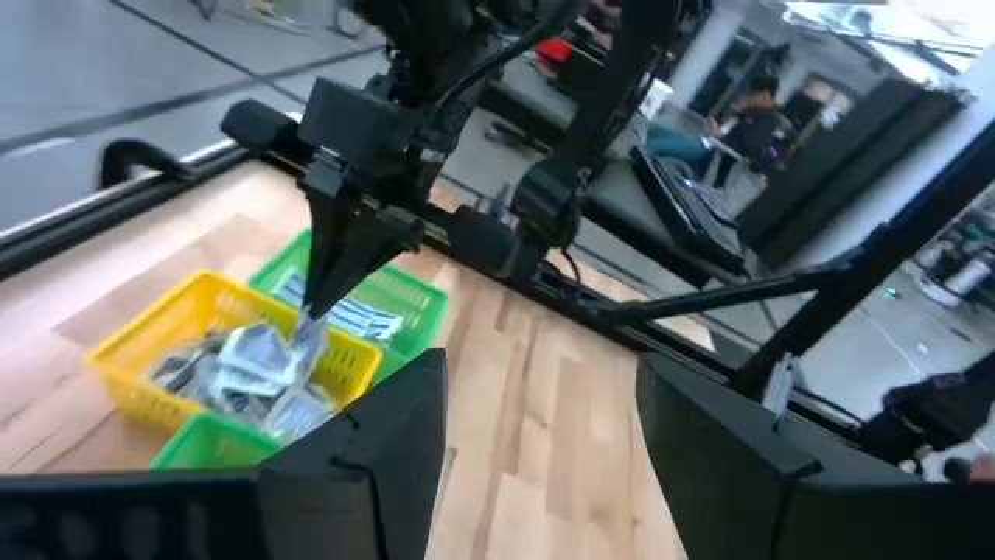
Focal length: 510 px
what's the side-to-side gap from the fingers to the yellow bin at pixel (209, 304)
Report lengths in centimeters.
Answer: In the left-right direction, the yellow bin at pixel (209, 304) is displaced from the claw by 23.9 cm to the left.
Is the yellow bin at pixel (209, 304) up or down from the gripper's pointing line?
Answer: For pointing at the yellow bin at pixel (209, 304), the required vertical shift in the gripper frame is down.
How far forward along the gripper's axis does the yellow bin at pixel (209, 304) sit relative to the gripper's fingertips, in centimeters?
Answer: The remaining forward travel before the fingers are even with the yellow bin at pixel (209, 304) is 26.3 cm.
